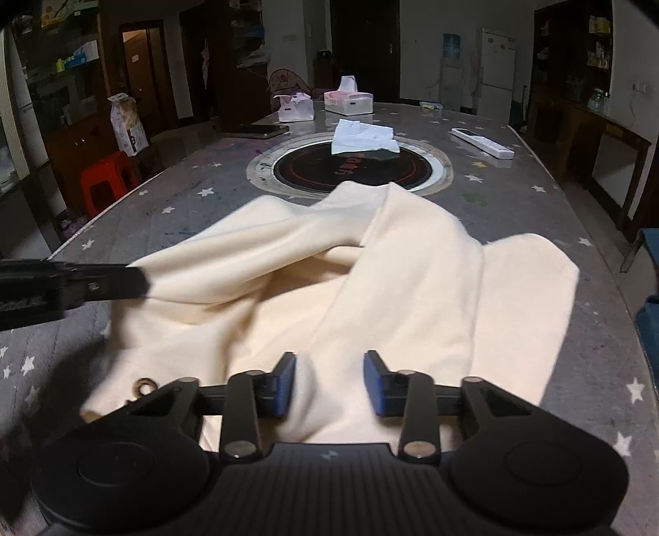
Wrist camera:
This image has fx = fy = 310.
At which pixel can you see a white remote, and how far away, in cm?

column 482, row 142, 48 cm

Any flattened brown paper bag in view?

no

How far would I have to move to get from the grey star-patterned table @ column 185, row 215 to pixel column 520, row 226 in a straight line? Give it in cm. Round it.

The direct distance between the grey star-patterned table @ column 185, row 215 and pixel column 520, row 226 works out to 39 cm.

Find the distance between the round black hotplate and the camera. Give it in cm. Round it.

From the lens, the round black hotplate is about 42 cm away.

